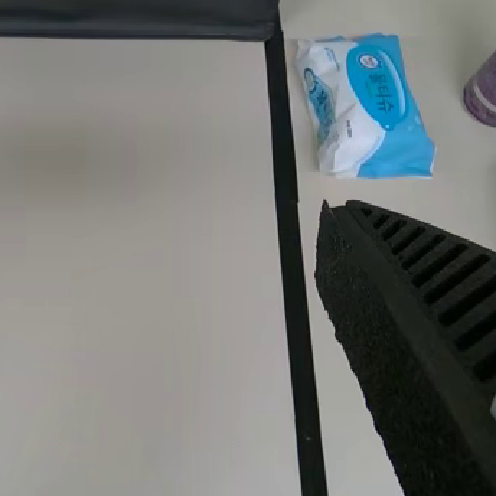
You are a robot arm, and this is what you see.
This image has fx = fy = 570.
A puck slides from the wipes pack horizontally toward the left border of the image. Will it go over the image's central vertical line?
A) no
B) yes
B)
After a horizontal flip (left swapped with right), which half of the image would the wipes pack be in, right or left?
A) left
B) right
A)
